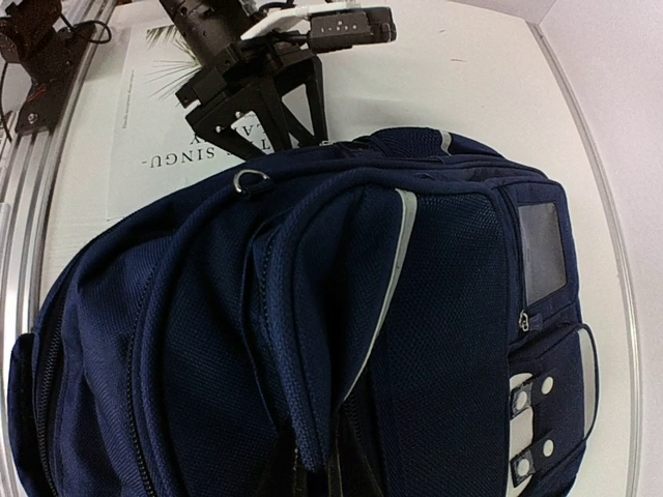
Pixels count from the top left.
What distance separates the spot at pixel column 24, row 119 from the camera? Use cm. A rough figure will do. 32
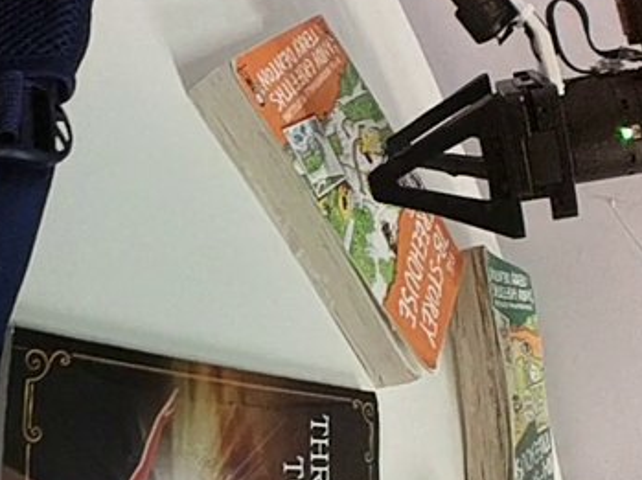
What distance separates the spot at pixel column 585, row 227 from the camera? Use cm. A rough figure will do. 55
